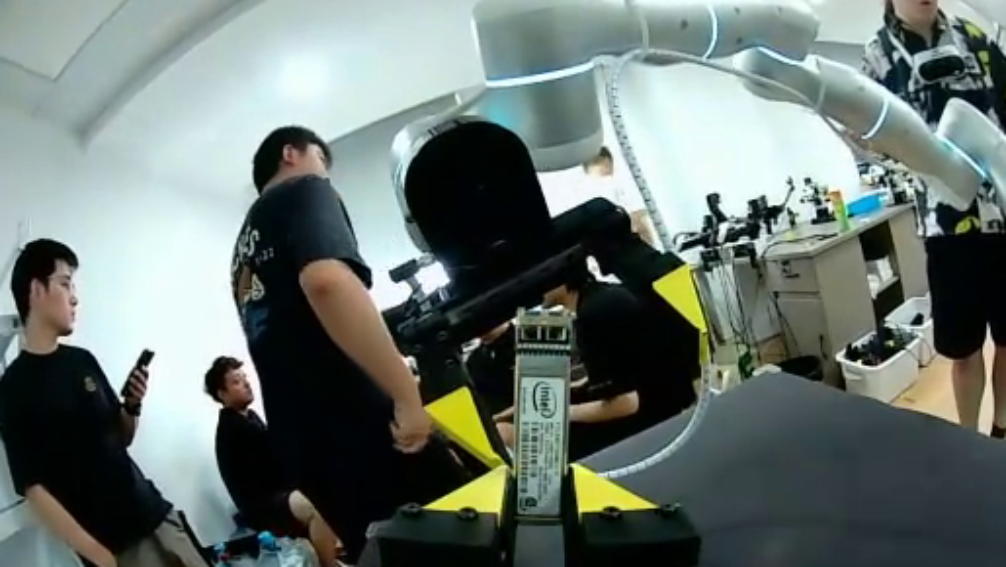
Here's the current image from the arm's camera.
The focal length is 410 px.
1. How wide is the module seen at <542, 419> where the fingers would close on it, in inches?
Approximately 0.5 in
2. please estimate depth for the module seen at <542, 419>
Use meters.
Approximately 0.099 m
